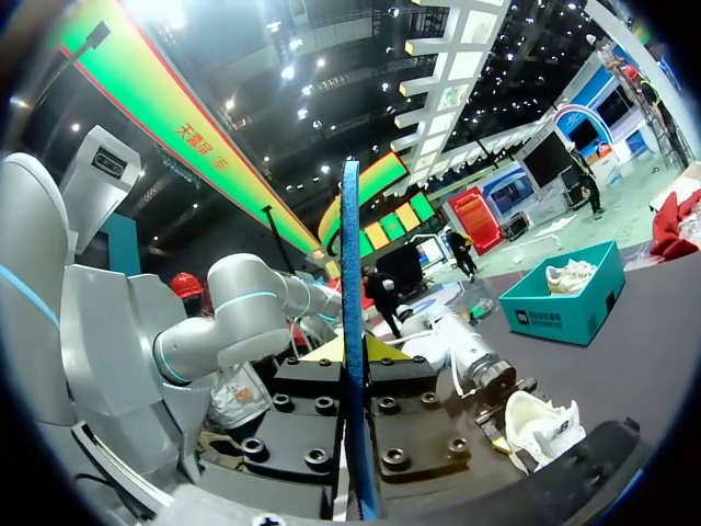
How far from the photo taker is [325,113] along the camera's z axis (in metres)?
5.556

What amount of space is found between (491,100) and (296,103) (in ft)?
24.092

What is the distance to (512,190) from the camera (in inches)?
269.25

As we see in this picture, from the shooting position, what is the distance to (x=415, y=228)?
27.108 feet

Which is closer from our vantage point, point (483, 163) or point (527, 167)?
point (527, 167)

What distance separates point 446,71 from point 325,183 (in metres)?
5.596

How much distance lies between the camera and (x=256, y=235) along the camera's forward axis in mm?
7738

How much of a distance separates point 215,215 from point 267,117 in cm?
357.8

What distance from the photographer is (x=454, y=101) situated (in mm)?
5901

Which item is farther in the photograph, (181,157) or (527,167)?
(527,167)

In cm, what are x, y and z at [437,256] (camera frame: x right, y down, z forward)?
(296.5, 14.4, 780.1)

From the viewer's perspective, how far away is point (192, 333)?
0.317m

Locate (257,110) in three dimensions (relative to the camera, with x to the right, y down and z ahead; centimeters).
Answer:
(-236.9, -354.6, 463.8)

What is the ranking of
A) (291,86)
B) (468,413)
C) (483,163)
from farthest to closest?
(483,163)
(291,86)
(468,413)

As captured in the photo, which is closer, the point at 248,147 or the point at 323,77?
the point at 323,77

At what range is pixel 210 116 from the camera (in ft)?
12.049

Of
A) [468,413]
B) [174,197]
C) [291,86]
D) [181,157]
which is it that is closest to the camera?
[468,413]

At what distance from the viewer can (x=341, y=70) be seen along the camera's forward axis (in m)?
4.477

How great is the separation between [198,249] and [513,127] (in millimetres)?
13673

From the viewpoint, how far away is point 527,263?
137.29 inches

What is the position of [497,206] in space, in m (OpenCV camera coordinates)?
(5.123, -1.639, 6.982)

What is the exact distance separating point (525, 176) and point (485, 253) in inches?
138.81

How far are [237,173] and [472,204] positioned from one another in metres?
7.534
